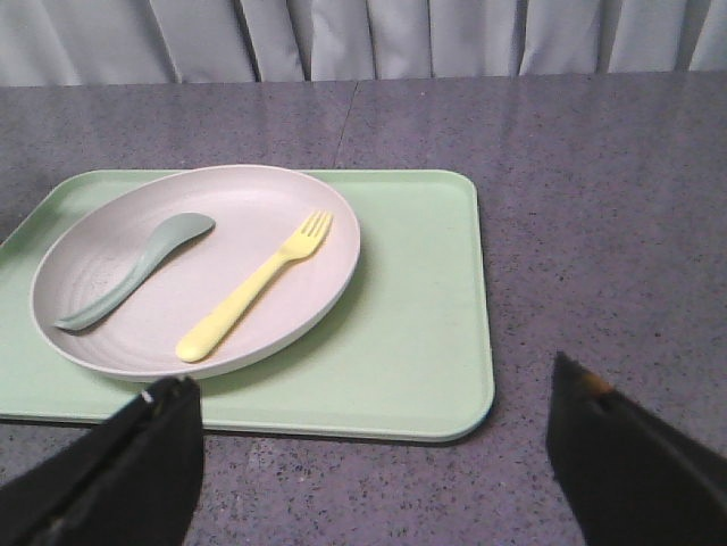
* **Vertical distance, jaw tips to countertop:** 17.1 cm
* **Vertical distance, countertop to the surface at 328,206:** 2.3 cm
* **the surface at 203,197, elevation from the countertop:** 1.6 cm
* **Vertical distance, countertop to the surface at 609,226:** 0.0 cm
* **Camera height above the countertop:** 27.0 cm
